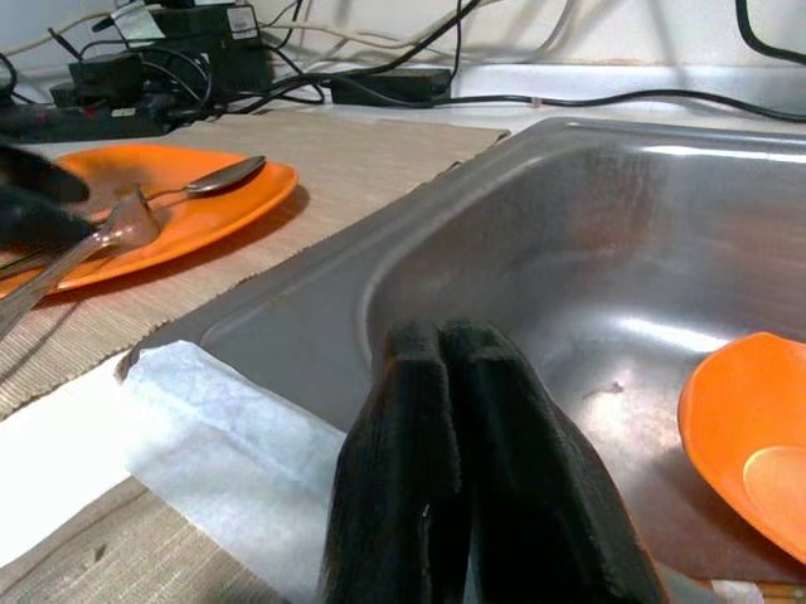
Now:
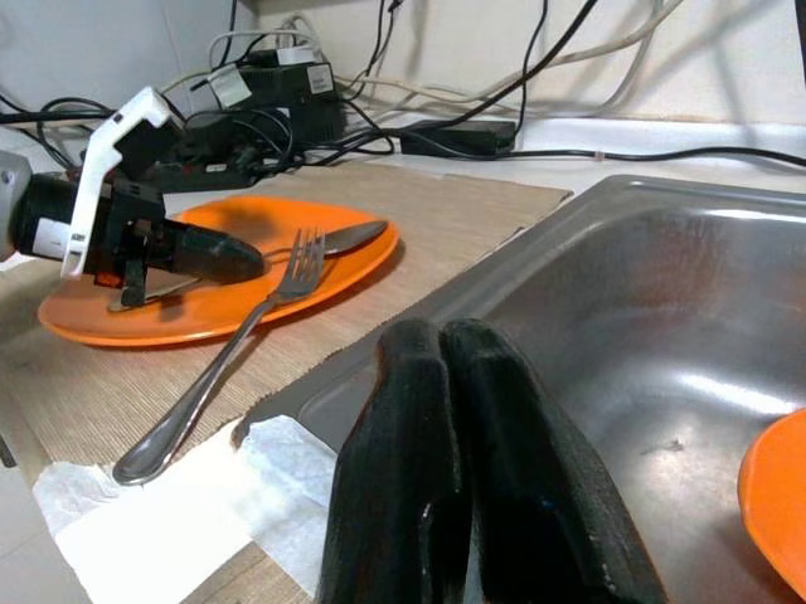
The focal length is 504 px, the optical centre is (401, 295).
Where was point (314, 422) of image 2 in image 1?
[220, 347]
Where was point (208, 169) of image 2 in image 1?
[114, 114]
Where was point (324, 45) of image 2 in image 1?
out of view
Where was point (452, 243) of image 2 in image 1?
[385, 178]
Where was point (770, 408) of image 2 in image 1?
[703, 345]
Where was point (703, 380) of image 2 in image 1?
[639, 323]
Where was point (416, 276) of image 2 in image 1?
[344, 207]
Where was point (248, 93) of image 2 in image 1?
[160, 35]
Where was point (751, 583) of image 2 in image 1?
[688, 511]
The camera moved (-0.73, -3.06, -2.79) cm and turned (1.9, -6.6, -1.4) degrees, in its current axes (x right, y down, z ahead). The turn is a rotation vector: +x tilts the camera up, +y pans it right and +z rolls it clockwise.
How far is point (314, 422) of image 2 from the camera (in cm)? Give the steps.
In image 1: (220, 347)
Lens distortion: small
With the camera's turn undone = (220, 347) rotated by (-1.9, 6.6, 1.4) degrees = (281, 358)
Disparity in y = 358 − 422 = -64 px
Pixels from centre = 358 − 295 = 63 px
Depth = (focal length × move down − pixels from centre × move ahead) / disparity = (504 × (-3.06) − 63 × (-2.79)) / (-64) = (-1542.24 − (-175.77)) / (-64) = -1366.47 / (-64) = 21.4 cm
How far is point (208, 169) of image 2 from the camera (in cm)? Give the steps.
In image 1: (114, 114)
Lens distortion: small
With the camera's turn undone = (114, 114) rotated by (-1.9, 6.6, 1.4) degrees = (193, 136)
Disparity in y = 136 − 169 = -33 px
Pixels from centre = 136 − 295 = -159 px
Depth = (focal length × move down − pixels from centre × move ahead) / disparity = (504 × (-3.06) − (-159) × (-2.79)) / (-33) = (-1542.24 − 443.61) / (-33) = -1985.85 / (-33) = 60.2 cm
